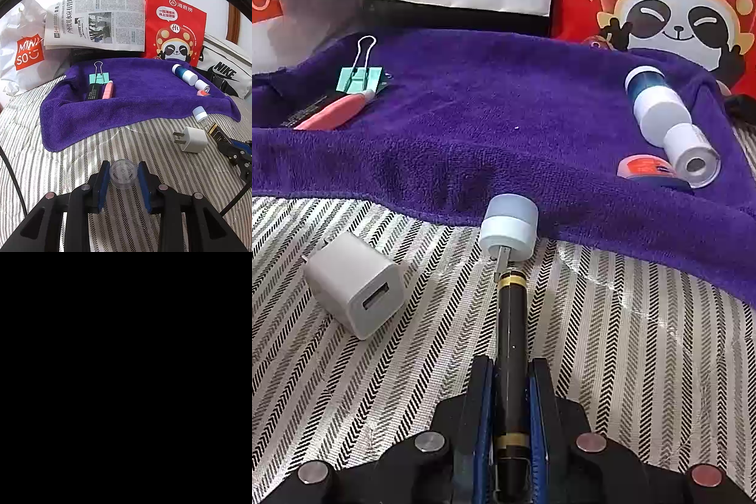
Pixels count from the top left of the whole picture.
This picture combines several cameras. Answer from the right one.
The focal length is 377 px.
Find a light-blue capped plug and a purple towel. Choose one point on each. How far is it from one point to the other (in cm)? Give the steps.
Light-blue capped plug: at (509, 224), depth ≈ 14.7 cm
Purple towel: at (501, 129), depth ≈ 22.5 cm
Difference in the image plane ≈ 7.2 cm
Depth difference = 22.5 - 14.7 = 7.8 cm
Distance = √(difference in the image plane² + depth difference²) = √(7.2² + 7.8²) = 10.6 cm
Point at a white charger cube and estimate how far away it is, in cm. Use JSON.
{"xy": [354, 284], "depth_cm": 12.0}
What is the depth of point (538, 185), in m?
0.149
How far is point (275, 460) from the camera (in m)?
0.099
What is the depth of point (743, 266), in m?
0.142
